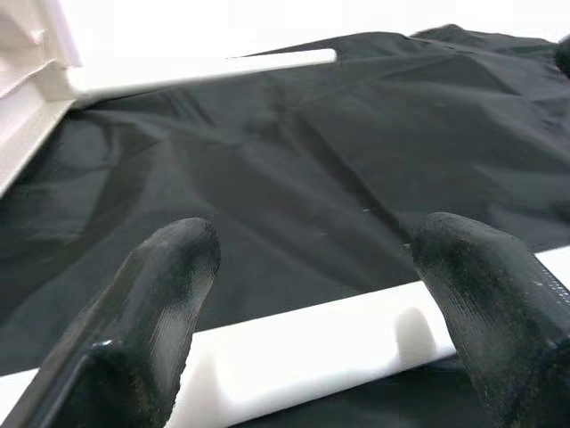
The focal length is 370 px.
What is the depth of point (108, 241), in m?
0.230
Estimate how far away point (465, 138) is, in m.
0.302
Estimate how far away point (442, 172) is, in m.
0.265
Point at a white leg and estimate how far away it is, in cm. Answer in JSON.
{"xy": [303, 351], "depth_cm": 12.3}
